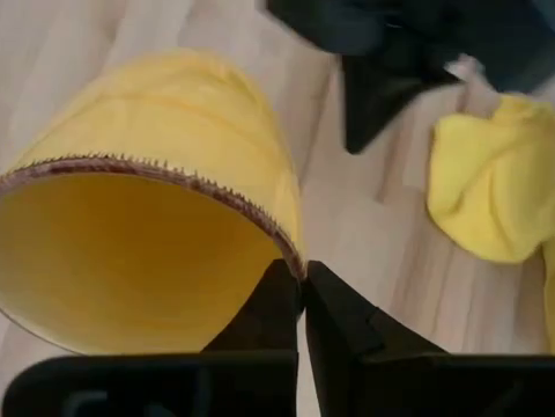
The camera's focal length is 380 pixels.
Query: Report the depth value at the spot at pixel (526,345). Report lengths in centimetres.
Result: Close to 38.4 cm.
Query: Is the spot at pixel (501,29) nearer to the camera than the spot at pixel (78,56), or the other way round?
Result: Pretty sure it's the spot at pixel (501,29).
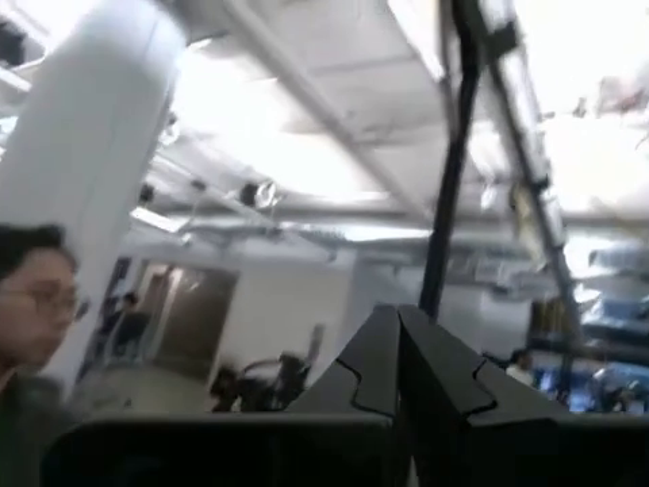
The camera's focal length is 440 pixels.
Query: Report the depth value at the spot at pixel (400,267). Report lengths in centimetres.
Result: Close to 570.1 cm.
Query: Is the spot at pixel (411,168) nearer to the camera than the spot at pixel (219,219), or the other way round?
Result: Pretty sure it's the spot at pixel (411,168).
